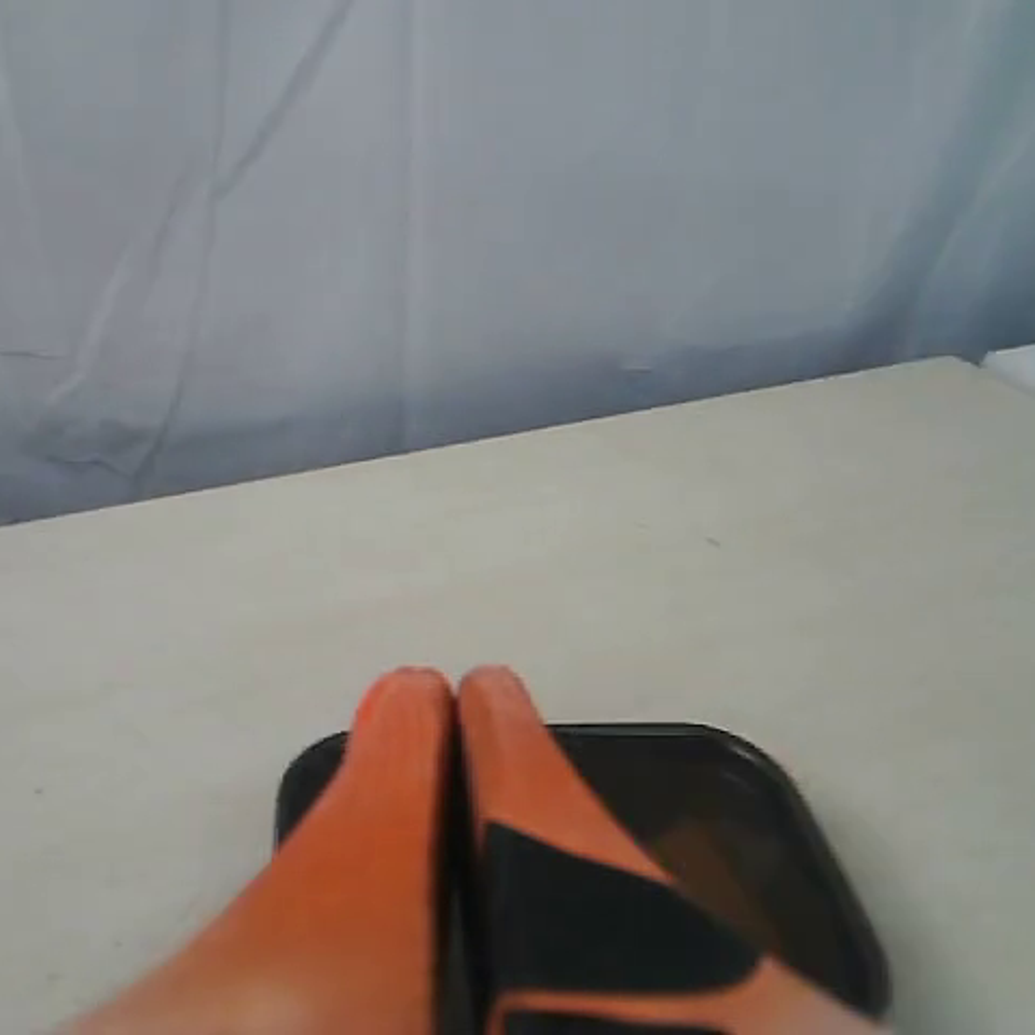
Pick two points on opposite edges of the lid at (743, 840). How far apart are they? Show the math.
Physical size ≈ 15.1 cm
Edges: (636, 724), (887, 998)
Size in the image = √((887 − 636)² + (998 − 724)²) = 372 px
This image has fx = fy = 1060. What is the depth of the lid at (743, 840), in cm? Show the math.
Depth = focal length × physical size / size in the image = 1060 × 15.1 / 372 = 43.0 cm
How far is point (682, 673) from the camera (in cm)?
61.9
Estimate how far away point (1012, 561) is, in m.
0.747
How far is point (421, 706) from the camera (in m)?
0.105
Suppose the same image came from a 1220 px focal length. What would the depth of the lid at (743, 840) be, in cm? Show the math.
Depth = focal length × physical size / size in the image = 1220 × 15.1 / 372 = 49.5 cm
